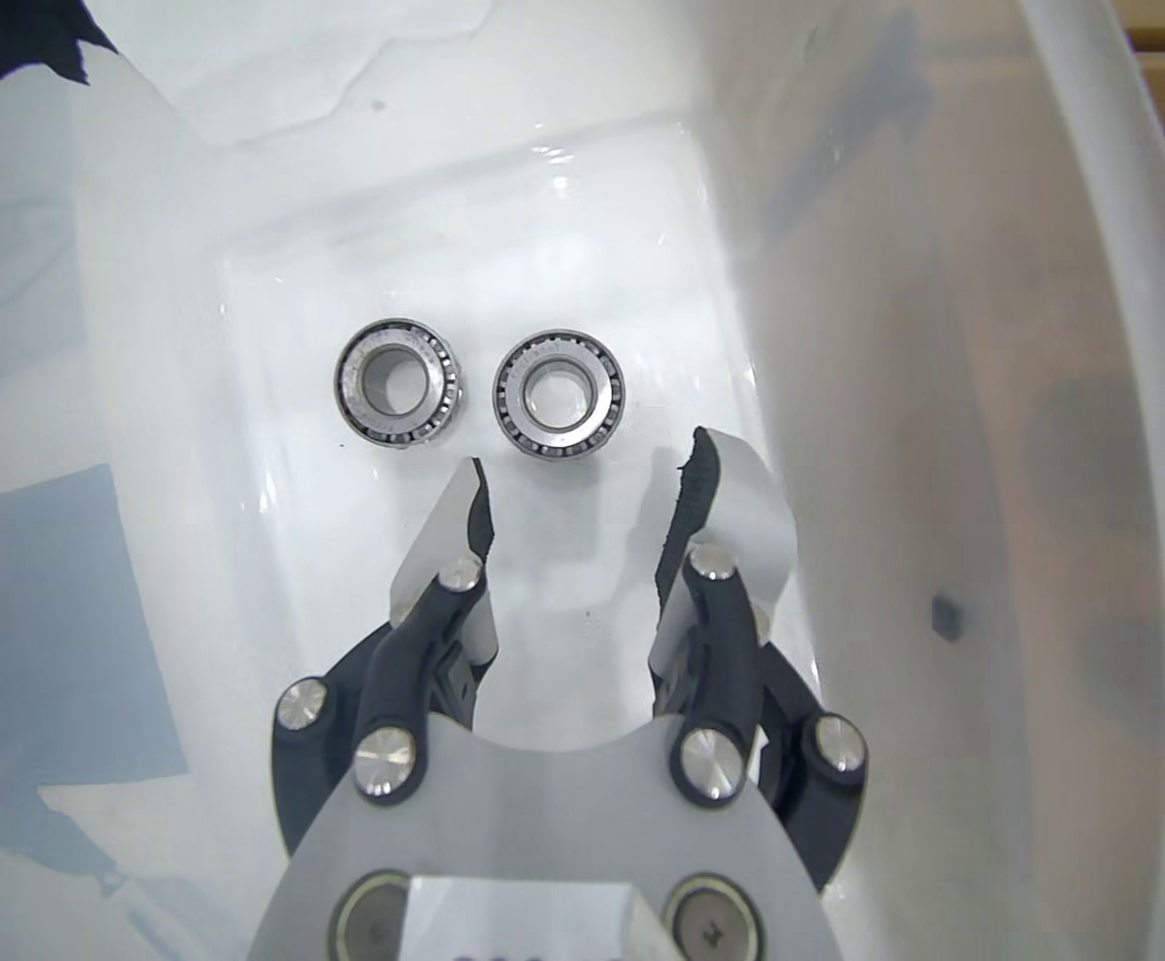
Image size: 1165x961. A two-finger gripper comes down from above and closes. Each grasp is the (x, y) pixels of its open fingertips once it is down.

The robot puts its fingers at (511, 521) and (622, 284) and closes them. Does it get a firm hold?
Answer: Yes

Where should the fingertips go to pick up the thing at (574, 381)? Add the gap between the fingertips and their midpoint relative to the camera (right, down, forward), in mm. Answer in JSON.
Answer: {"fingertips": [[473, 443], [648, 358]], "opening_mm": 61, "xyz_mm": [-2, -19, 135]}

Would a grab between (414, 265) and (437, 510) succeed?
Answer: Yes

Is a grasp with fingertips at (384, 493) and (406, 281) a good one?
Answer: Yes

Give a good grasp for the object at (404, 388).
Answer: [[378, 476], [443, 299]]

